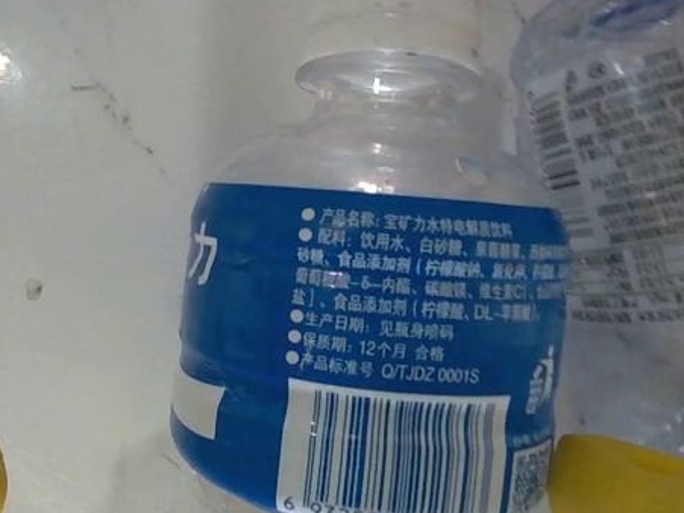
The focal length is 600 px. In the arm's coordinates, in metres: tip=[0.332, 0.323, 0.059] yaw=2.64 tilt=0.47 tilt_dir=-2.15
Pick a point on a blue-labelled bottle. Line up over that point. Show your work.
Blue-labelled bottle: pixel (373, 366)
Spot straight below the gripper: (278, 463)
Error right in the picture: about 0.011 m
Error up in the picture: about 0.019 m
Picture right, in the arm's axes = (cos(yaw), sin(yaw)) = (cos(2.64), sin(2.64)) = (-0.877, 0.481)
Picture up, in the arm's axes = (-sin(yaw), cos(yaw)) = (-0.481, -0.877)
Move = error right * picture right + error up * picture up = 0.011 * (-0.877, 0.481) + 0.019 * (-0.481, -0.877) = (-0.019, -0.011) m
New position = tip + move = (0.332, 0.323) + (-0.019, -0.011) = (0.313, 0.312) m
Distance to move = sqrt((-0.019)^2 + (-0.011)^2) = 0.022 m
Lined up to begin with (within 0.02 m)? 0.022 >= 0.02, so no
